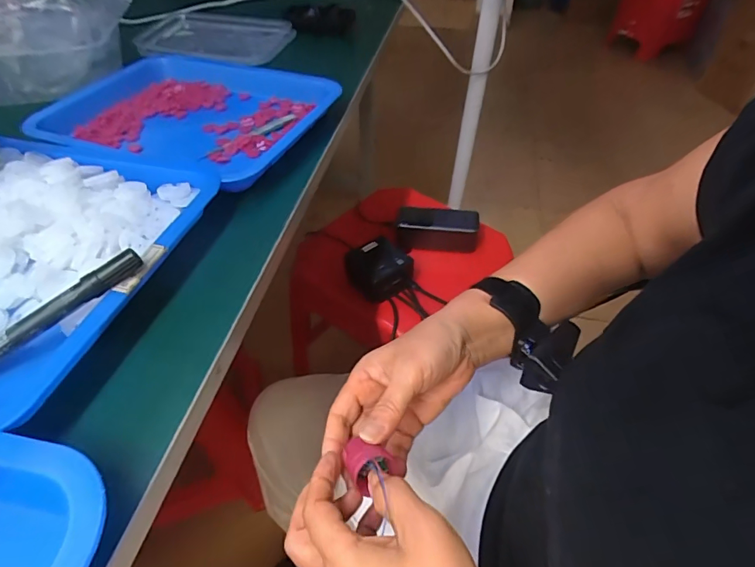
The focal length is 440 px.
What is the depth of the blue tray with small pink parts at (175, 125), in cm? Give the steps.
Opposite edges: (23, 131), (340, 87)
Actual size ≈ 35.2 cm
Apparent size = sqrt((340 - 23)^2 + (131 - 87)^2) = 320 px
Depth = focal length * actual size / apparent size = 440 * 35.2 / 320 = 48.4 cm
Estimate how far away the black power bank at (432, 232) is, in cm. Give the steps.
Opposite edges: (394, 224), (480, 227)
Actual size ≈ 14.1 cm
Apparent size = sqrt((480 - 394)^2 + (227 - 224)^2) = 86 px
Depth = focal length * actual size / apparent size = 440 * 14.1 / 86 = 72.1 cm
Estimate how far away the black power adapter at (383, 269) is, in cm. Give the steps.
Opposite edges: (351, 284), (411, 257)
Actual size ≈ 9.9 cm
Apparent size = sqrt((411 - 351)^2 + (284 - 257)^2) = 66 px
Depth = focal length * actual size / apparent size = 440 * 9.9 / 66 = 66.0 cm
